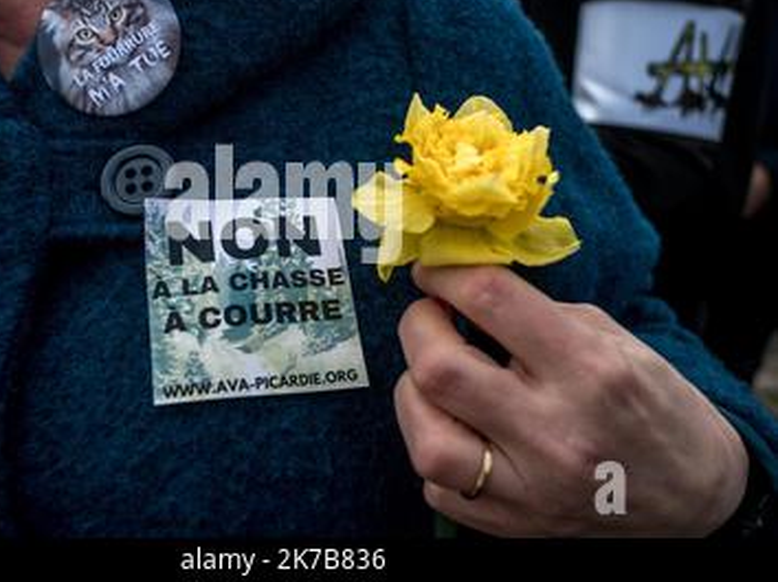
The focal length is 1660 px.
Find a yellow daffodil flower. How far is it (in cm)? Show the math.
Position in the image: (467, 194)
Opposite edges: (357, 189), (550, 196)
Span in pixels = sqrt((550 - 357)^2 + (196 - 189)^2) = 193 px
Physical span: about 6.7 cm
Depth = focal length * physical span / span in pixels = 1660 * 6.7 / 193 = 57.6 cm
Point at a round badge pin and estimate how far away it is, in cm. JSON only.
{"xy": [108, 42], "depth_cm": 66.3}
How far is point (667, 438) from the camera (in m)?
0.615
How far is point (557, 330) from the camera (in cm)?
59.1
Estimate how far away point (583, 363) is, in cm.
59.7
